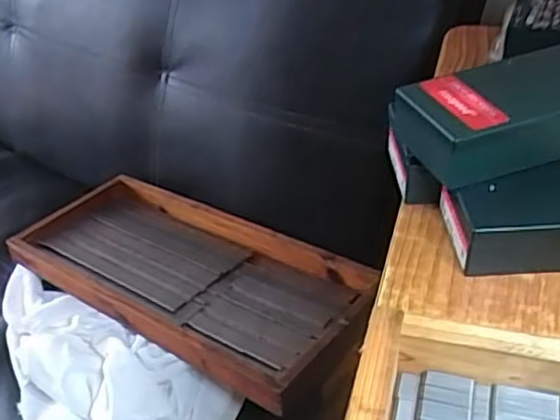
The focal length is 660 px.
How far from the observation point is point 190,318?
28.20 inches

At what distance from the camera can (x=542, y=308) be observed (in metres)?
0.317

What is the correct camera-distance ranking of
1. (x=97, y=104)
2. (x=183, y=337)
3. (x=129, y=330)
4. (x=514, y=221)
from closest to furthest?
(x=514, y=221) → (x=183, y=337) → (x=129, y=330) → (x=97, y=104)

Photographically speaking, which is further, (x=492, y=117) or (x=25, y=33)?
(x=25, y=33)

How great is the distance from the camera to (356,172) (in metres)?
0.810

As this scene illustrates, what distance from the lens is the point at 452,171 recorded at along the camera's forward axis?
13.40 inches

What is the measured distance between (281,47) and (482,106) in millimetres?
503

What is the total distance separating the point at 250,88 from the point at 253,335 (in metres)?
0.303

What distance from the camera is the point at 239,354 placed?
664 millimetres

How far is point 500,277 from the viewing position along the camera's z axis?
1.094ft

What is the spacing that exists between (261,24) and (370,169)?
0.234m

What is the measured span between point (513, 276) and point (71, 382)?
0.500m

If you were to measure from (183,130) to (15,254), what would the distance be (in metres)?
0.279

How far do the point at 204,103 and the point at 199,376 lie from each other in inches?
13.94

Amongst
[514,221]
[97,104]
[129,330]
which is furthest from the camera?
[97,104]

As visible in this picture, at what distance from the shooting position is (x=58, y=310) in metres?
0.736

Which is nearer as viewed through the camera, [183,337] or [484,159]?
[484,159]

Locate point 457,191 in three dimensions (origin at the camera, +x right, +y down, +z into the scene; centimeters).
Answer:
(8.8, -0.9, 34.1)

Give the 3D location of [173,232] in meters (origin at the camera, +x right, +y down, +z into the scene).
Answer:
(-0.142, 0.030, 0.880)

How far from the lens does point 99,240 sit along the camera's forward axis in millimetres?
856

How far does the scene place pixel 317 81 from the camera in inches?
29.98

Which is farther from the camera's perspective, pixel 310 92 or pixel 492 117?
pixel 310 92

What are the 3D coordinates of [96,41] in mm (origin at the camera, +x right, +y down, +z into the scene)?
(-279, -257, 994)
